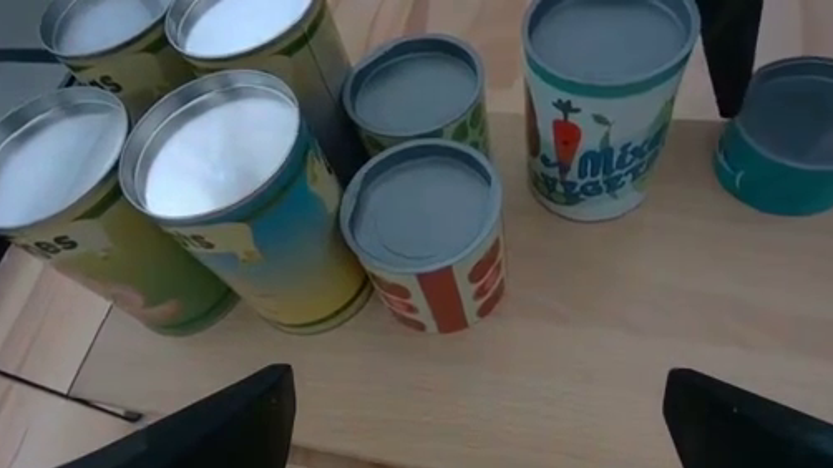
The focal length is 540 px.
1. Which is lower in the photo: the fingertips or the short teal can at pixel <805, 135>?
In the photo, the fingertips appear lower than the short teal can at pixel <805, 135>.
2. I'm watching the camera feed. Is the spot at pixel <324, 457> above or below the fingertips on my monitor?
In the shot, the spot at pixel <324, 457> is below the fingertips.
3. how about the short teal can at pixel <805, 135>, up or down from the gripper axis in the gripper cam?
Needs to go up.
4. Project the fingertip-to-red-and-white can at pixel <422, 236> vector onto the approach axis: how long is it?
Looks like 109 mm.
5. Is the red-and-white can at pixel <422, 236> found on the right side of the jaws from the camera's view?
No
